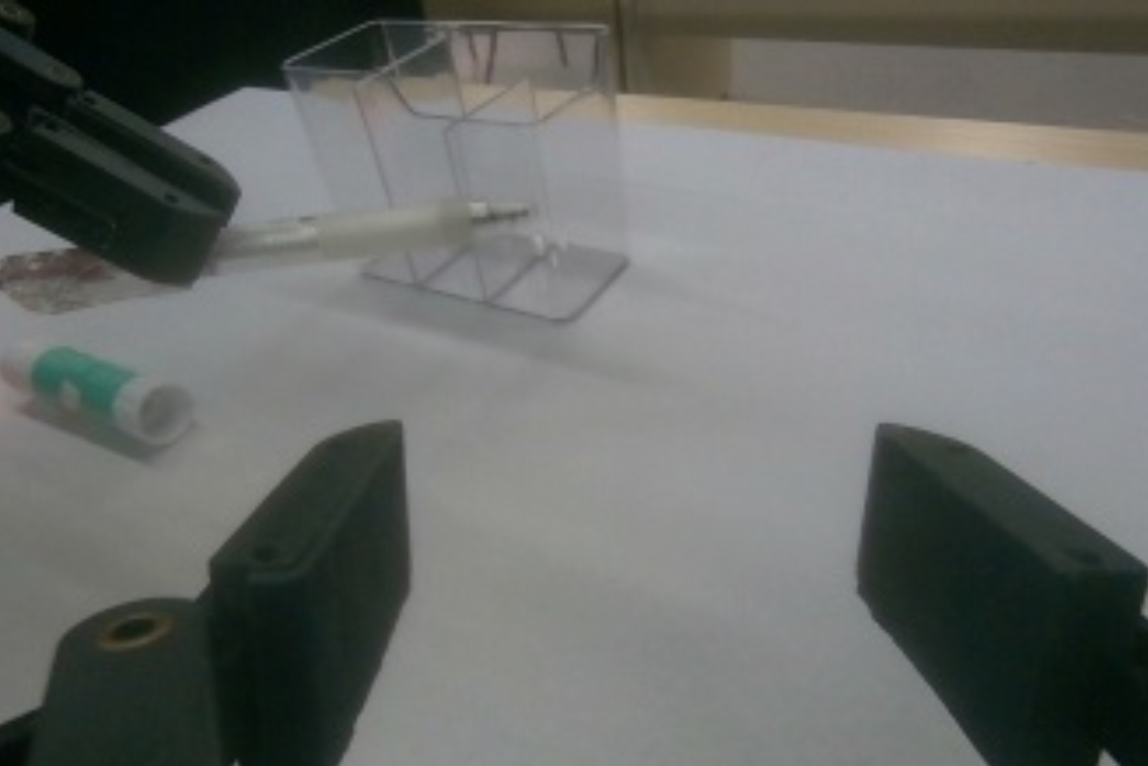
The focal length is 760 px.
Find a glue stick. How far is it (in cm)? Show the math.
Pixel: (78, 383)
Opposite edges: (86, 414), (105, 362)
Apparent size = √((105 − 86)² + (414 − 362)²) = 55 px
Real size ≈ 2.2 cm
Distance from the camera = focal length × real size ÷ apparent size = 760 × 2.2 ÷ 55 = 30.4 cm
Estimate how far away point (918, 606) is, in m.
0.087
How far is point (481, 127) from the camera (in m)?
0.275
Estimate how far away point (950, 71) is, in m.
2.199
